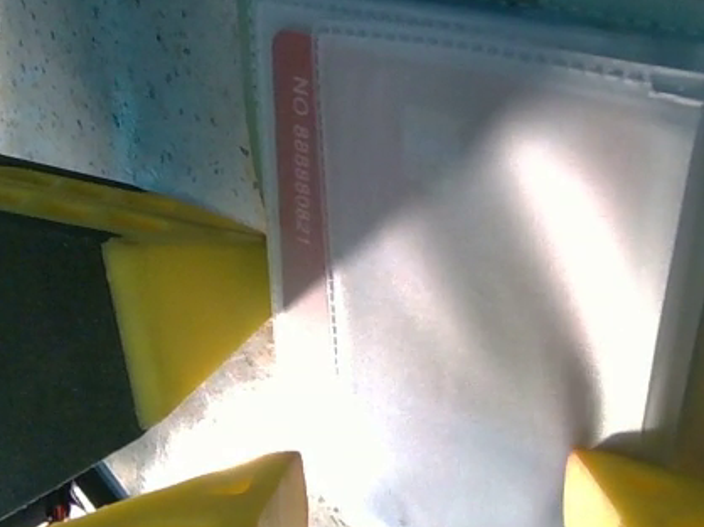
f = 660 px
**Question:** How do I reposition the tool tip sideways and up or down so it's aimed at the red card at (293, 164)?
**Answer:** Left by 2.3 centimetres, up by 3.6 centimetres

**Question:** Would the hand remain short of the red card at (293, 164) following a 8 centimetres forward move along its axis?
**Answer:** No

